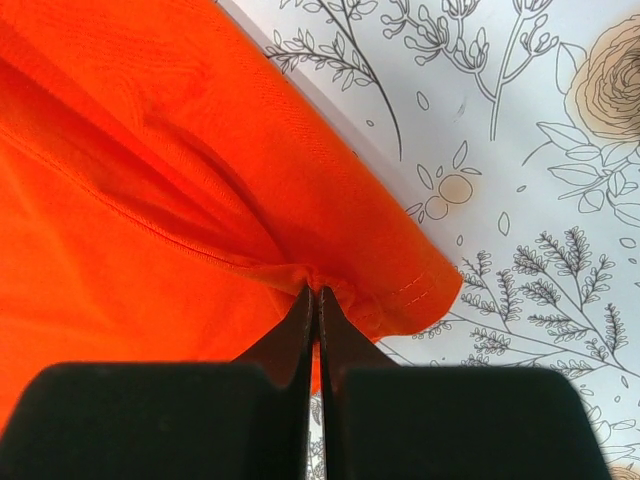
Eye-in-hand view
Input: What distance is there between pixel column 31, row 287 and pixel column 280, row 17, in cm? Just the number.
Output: 17.9
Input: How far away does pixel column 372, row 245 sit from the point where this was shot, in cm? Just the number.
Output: 16.0
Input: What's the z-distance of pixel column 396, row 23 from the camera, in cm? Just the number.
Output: 12.8
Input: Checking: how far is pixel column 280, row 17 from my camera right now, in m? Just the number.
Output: 0.132
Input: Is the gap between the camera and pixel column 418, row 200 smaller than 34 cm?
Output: yep
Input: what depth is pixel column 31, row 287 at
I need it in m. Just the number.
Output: 0.198
